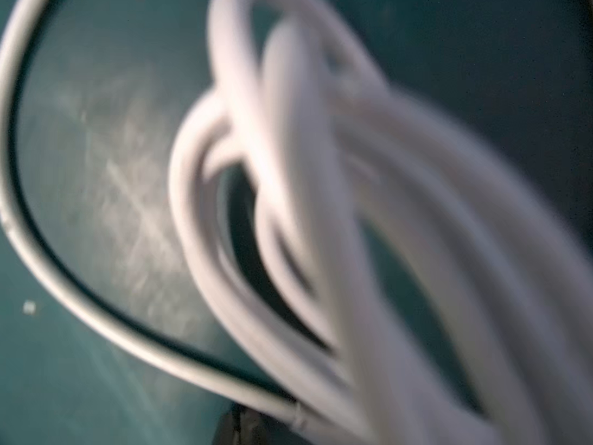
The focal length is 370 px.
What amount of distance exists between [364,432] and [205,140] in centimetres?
7.5

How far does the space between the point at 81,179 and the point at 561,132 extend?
109mm

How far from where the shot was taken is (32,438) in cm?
9.6

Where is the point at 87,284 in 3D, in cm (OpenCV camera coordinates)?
(-5.6, 1.5, 9.0)

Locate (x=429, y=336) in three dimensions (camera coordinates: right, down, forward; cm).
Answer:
(3.1, 2.5, 9.4)

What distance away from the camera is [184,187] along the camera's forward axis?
83 millimetres

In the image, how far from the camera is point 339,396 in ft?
0.295

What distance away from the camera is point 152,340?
0.303 feet

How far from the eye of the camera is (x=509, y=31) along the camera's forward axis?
0.277 feet

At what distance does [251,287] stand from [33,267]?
6.0 cm

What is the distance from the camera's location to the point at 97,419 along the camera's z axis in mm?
95

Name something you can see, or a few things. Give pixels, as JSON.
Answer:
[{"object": "coiled white cable", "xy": [359, 240]}]

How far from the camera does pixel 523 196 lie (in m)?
0.088

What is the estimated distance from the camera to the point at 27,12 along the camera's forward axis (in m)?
0.079

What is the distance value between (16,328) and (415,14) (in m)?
0.124
